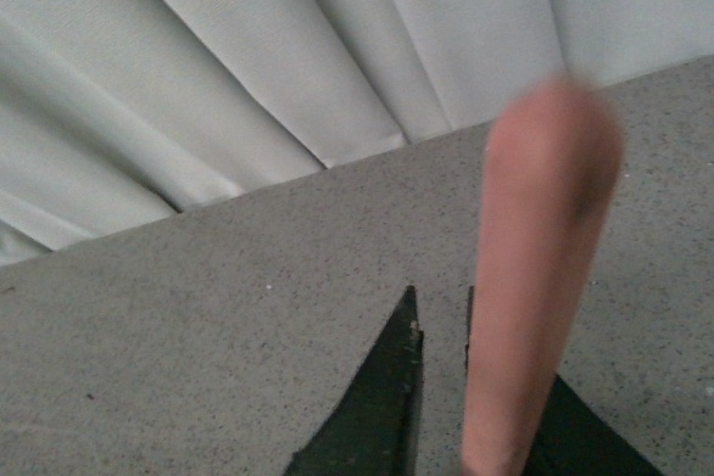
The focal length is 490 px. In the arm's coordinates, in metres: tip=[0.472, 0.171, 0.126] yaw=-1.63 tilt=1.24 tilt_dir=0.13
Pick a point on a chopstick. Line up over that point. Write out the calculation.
Chopstick: at (536, 270)
Spot straight below the gripper: (593, 463)
Offset right in the picture: about 0.029 m, ignoring height (the point only appears left of the landing spot because of the viewpoint)
Offset up in the picture: about -0.023 m, ignoring height (the point only appears above the landing spot because of the viewpoint)
Picture right, in the arm's axes = (cos(yaw), sin(yaw)) = (cos(-1.63), sin(-1.63)) = (-0.059, -0.998)
Picture up, in the arm's axes = (-sin(yaw), cos(yaw)) = (0.998, -0.059)
Move = offset right * picture right + offset up * picture up = 0.029 * (-0.059, -0.998) + (-0.023) * (0.998, -0.059) = (-0.025, -0.028) m
New position = tip + move = (0.472, 0.171) + (-0.025, -0.028) = (0.447, 0.143) m
Distance to move = sqrt((-0.025)^2 + (-0.028)^2) = 0.038 m
Already lined up (within 0.02 m)? 0.038 >= 0.02, so no
